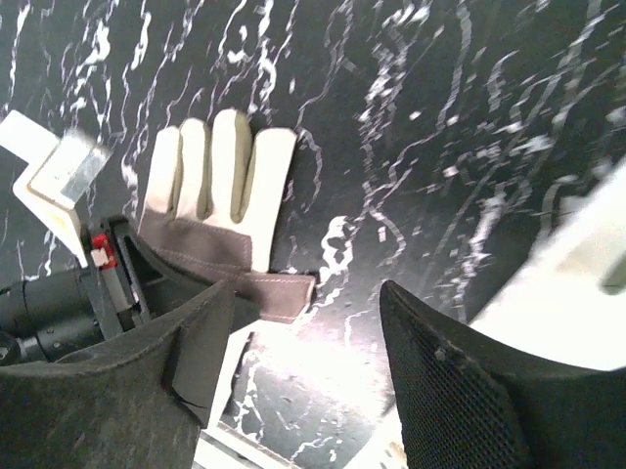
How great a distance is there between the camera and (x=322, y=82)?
0.991 feet

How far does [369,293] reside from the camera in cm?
28.9

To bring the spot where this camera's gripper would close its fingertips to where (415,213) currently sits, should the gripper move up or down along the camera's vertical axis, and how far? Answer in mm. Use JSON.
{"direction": "up", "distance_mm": 38}

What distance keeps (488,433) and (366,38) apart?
0.294 metres

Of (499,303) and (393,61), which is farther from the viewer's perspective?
(393,61)

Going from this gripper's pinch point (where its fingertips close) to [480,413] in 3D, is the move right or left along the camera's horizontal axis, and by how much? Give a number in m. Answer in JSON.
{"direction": "right", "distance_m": 0.030}

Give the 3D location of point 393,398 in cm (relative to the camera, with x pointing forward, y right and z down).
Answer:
(28.2, 5.9, 11.8)

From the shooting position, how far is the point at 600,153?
23.9cm

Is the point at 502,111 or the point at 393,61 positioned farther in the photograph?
the point at 393,61

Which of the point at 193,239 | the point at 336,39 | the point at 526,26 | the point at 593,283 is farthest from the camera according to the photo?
the point at 193,239

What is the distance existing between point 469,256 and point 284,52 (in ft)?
0.713

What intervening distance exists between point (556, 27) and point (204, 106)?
10.69 inches

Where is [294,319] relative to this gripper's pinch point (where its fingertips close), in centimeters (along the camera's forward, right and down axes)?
(15.2, -1.2, 4.3)

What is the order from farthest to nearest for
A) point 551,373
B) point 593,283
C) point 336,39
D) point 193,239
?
point 193,239 > point 336,39 > point 593,283 > point 551,373

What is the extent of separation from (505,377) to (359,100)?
0.875 ft

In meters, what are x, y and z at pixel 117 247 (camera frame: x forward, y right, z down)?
(0.223, -0.115, 0.005)

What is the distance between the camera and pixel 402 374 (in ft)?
0.382

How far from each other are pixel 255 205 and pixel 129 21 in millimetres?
233

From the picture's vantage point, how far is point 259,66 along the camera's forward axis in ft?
1.053

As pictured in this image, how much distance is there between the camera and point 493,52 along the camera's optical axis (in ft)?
0.854

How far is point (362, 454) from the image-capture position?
0.287 metres

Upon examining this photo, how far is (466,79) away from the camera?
26.6 centimetres

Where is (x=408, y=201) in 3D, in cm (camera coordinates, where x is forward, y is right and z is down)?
(27.9, 6.9, -2.7)

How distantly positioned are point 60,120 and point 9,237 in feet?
0.483

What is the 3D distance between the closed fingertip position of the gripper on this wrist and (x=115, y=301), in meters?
0.128

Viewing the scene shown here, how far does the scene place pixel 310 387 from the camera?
304 mm

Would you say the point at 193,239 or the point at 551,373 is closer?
the point at 551,373
